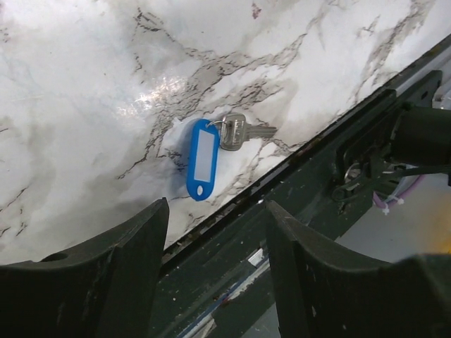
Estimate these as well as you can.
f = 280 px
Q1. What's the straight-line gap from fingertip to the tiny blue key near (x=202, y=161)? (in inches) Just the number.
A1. 1.2

